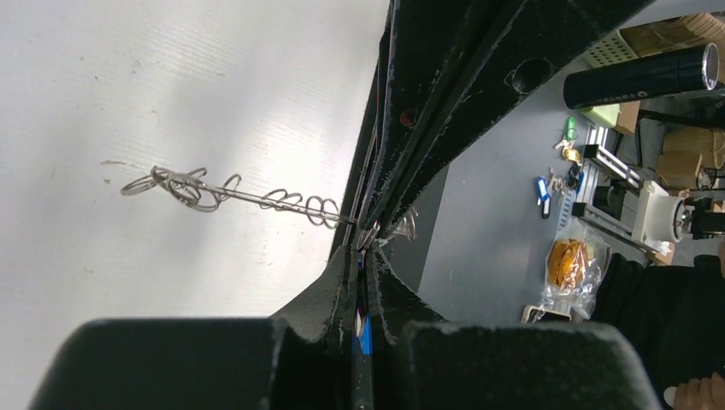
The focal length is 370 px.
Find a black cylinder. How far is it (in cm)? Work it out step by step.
Location: (641, 77)
Edge pixels: (638, 59), (644, 98)
Size in pixels = √((644 - 638)² + (98 - 59)²) = 39 px
Real size ≈ 6.5 cm
Depth = focal length × real size / size in pixels = 370 × 6.5 / 39 = 61.7 cm
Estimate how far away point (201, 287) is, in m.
0.366
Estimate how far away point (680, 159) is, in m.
3.092
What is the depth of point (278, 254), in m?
0.408
